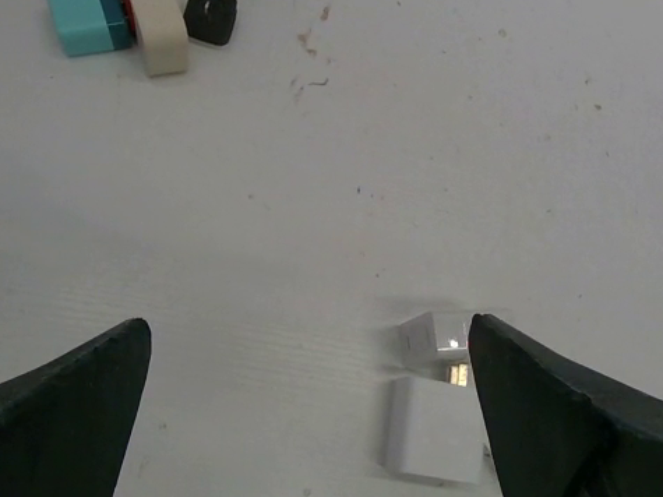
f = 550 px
**The arm nudges the black moulded plug at <210, 14> directly toward the white charger block at <436, 426>. In which image direction does the black moulded plug at <210, 14> move, left or right?**
Right

**Is the white charger block at <436, 426> inside a full-height crop that spans from the image's right edge to the gripper?**
Yes

**With x increasing rightward, is the step dx from the image centre to the black moulded plug at <210, 14> positive?**
No

